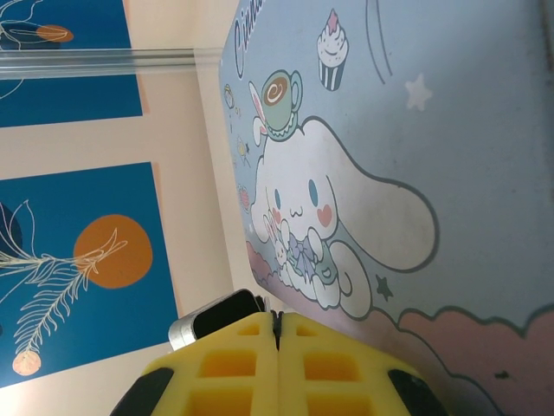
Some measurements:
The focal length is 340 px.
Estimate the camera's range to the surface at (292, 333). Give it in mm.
78 mm

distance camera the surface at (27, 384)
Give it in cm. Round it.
69 cm

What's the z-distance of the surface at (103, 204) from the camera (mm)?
748 mm

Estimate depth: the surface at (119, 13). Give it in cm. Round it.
62 cm

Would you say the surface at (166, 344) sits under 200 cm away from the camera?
yes

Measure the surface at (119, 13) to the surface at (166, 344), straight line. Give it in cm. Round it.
69 cm

